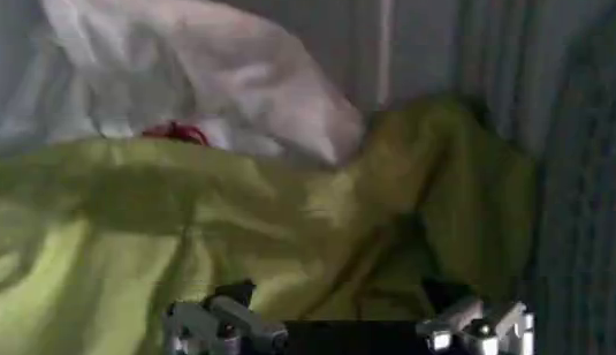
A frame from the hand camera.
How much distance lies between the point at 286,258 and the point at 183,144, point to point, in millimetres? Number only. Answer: 112
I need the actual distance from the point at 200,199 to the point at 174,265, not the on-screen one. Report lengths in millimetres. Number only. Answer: 53
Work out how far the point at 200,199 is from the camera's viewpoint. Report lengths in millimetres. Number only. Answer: 287
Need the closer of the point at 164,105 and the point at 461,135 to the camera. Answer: point at 461,135
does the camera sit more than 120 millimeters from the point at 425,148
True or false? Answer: true
